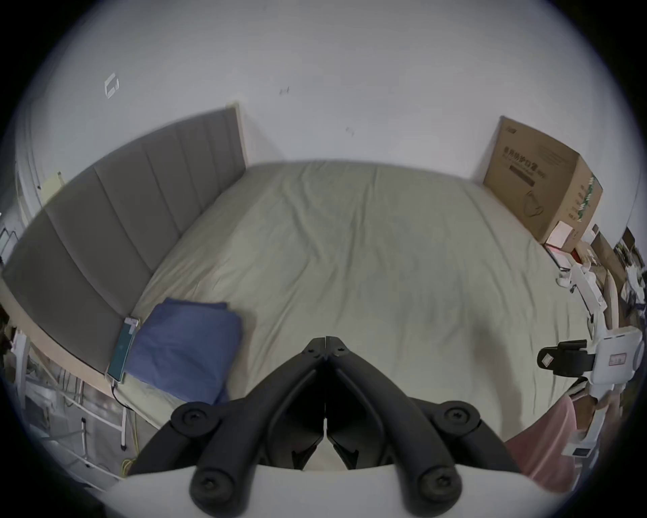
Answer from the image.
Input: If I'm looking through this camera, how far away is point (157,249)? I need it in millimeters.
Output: Approximately 413 millimeters.
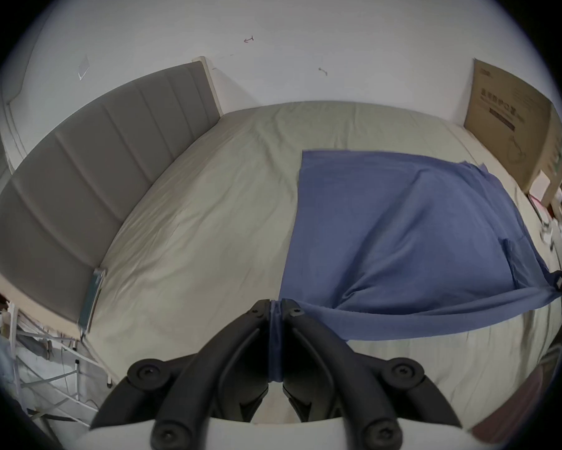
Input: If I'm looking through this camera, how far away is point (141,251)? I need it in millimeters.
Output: Approximately 291 millimeters.
